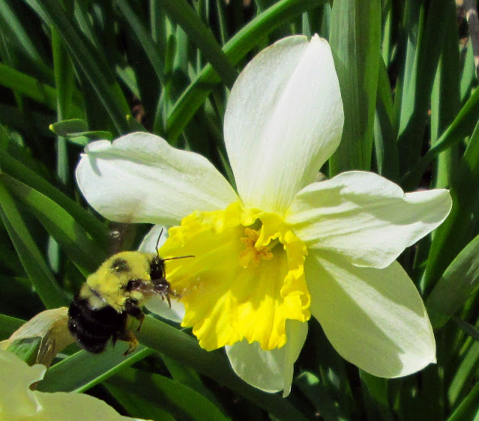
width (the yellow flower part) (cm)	2.9
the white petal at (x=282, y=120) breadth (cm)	2.0
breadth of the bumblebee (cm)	1.2
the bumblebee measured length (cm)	2.1
